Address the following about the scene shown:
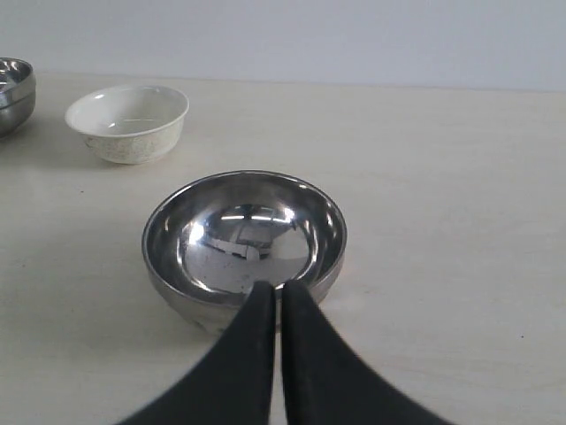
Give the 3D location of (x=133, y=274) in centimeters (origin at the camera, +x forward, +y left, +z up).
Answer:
(34.9, 11.9, -6.4)

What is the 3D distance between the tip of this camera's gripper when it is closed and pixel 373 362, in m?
0.198

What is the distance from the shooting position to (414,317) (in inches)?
12.63

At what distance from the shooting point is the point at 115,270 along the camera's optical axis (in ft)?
1.157

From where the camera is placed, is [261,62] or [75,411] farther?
[261,62]

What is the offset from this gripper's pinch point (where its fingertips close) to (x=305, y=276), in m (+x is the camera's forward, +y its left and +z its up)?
(0.193, -0.018, -0.027)

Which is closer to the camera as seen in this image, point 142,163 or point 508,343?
point 508,343

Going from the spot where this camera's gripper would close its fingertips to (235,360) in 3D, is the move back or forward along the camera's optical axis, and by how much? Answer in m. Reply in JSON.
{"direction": "back", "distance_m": 0.044}

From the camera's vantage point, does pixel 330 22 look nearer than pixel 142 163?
No

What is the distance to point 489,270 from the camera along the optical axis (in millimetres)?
359

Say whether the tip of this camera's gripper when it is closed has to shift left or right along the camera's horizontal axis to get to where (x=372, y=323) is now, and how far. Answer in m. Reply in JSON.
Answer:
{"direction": "right", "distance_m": 0.066}

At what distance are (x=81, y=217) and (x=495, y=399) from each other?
36.0 centimetres

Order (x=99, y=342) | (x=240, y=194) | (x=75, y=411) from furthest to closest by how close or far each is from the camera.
(x=240, y=194) → (x=99, y=342) → (x=75, y=411)

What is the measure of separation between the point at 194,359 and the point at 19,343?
12.0 centimetres

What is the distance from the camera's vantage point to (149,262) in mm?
272

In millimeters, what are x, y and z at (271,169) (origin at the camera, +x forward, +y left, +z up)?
(475, 12, 27)

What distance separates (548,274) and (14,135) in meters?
0.575

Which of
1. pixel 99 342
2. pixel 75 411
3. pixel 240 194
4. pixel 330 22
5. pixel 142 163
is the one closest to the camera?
pixel 75 411

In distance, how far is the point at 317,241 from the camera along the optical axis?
0.323 metres

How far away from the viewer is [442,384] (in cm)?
28.0

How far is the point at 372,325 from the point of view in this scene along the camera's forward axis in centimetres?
31.4

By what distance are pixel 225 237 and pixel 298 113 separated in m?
0.286

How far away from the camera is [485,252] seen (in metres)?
0.376

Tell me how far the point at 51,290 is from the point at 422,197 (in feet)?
1.111

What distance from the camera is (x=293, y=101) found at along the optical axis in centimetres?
61.6

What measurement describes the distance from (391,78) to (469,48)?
0.353ft

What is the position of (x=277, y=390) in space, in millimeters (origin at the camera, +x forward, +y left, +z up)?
(103, 1, -46)
